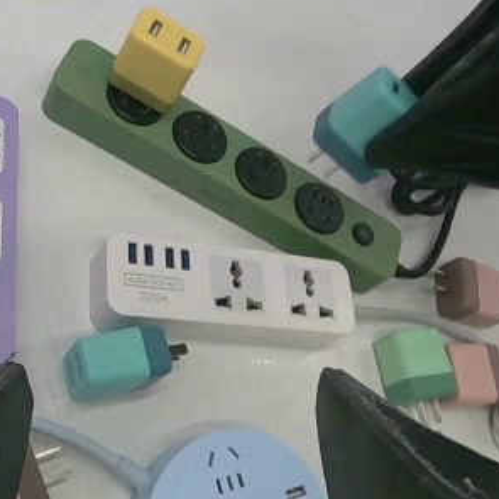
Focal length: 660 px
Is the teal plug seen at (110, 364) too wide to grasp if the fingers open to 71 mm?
no
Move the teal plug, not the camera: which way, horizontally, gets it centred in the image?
right
